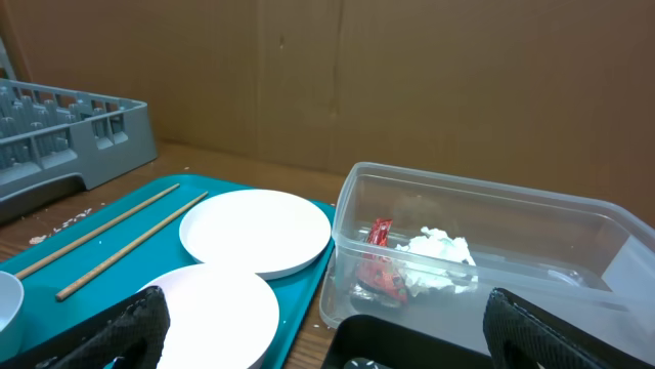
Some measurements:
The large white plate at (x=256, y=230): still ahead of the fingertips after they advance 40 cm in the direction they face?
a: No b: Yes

a

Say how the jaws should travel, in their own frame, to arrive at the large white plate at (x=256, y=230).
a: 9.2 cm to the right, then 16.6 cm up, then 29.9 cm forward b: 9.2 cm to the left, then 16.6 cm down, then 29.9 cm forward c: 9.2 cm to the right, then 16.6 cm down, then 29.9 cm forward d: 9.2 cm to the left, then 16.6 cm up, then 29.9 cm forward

b

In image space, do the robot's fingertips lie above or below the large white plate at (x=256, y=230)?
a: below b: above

a

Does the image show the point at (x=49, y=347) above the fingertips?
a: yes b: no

b

